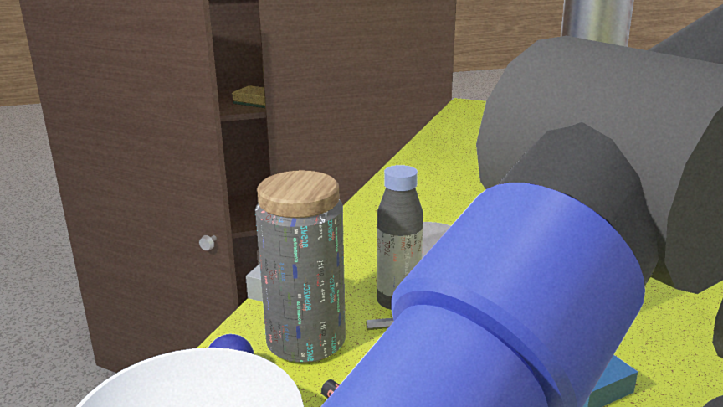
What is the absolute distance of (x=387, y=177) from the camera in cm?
60.1

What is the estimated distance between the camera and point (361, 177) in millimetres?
1547

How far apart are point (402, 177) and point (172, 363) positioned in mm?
247

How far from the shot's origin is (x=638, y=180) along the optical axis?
0.24 m

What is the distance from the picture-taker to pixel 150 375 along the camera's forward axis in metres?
0.50

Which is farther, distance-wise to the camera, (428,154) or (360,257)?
(428,154)

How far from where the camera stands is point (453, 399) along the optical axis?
19.3 centimetres

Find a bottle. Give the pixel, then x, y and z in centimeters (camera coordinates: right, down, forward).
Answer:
(397,231), at (3.3, 2.6, 60.9)

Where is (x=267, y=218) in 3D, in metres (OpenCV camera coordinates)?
(-0.073, 0.011, 0.521)

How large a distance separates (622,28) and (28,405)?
4.505ft

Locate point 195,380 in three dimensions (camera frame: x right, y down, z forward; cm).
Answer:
(-12.6, 13.4, 50.7)

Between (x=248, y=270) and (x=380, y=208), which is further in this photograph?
(x=248, y=270)

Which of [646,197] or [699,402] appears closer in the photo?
[646,197]

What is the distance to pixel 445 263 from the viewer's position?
22.3cm

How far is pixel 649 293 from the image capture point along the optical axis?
0.67 meters

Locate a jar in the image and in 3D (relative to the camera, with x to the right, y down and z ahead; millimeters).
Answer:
[301,265], at (-47, 48, 525)

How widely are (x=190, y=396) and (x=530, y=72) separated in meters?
0.36

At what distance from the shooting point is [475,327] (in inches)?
8.18

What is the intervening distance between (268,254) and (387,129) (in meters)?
1.01
